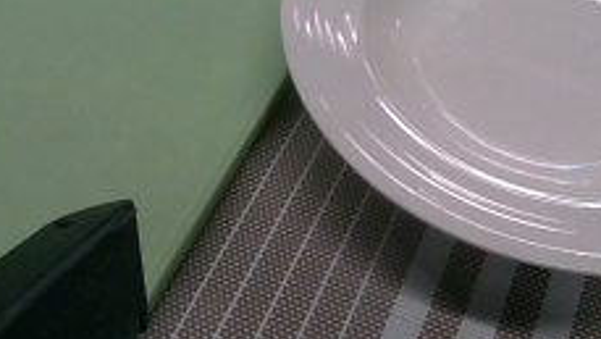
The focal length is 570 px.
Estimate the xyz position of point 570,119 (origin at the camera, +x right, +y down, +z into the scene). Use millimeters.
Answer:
(103, -19, 206)

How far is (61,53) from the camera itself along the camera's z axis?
258 millimetres

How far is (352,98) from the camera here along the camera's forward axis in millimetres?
195

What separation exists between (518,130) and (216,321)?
0.419ft

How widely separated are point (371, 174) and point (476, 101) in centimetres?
6.6

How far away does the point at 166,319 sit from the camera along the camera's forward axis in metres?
0.195

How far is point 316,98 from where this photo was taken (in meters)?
0.193

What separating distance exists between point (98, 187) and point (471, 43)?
0.155 m

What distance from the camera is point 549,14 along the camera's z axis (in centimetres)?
23.1

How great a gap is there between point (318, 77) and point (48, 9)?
145 mm

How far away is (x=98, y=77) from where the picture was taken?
0.819 feet

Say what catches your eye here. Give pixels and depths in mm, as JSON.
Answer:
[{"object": "plate", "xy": [589, 64], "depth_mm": 217}]

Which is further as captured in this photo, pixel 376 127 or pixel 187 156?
pixel 187 156

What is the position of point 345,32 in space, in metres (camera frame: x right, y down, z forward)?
(0.017, -0.050, 0.210)

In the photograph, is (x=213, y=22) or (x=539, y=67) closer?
(x=539, y=67)

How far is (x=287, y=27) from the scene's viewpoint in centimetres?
20.8

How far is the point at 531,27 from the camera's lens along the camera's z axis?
9.00 inches
